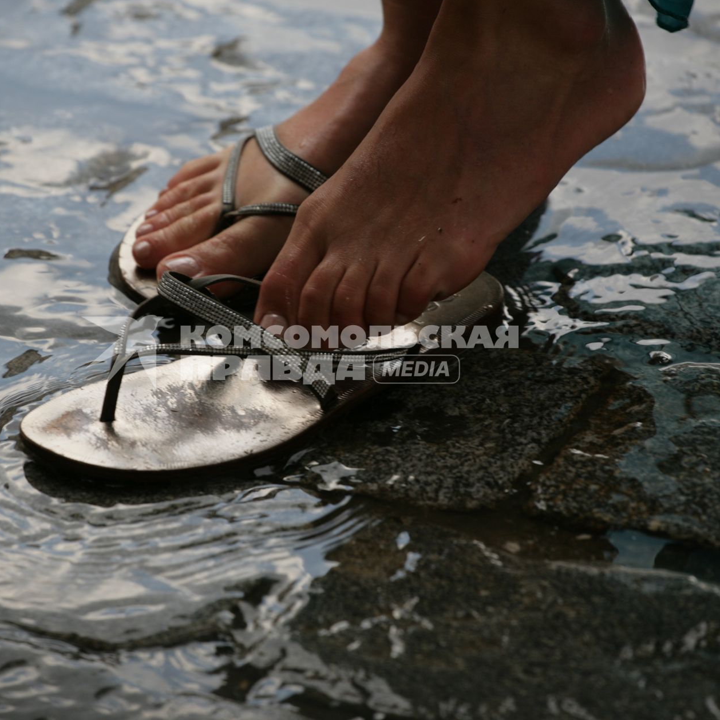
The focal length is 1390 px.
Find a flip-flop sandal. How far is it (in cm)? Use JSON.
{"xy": [218, 407], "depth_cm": 64.9}
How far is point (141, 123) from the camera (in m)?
0.972
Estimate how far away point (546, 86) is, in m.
0.682
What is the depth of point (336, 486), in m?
0.613
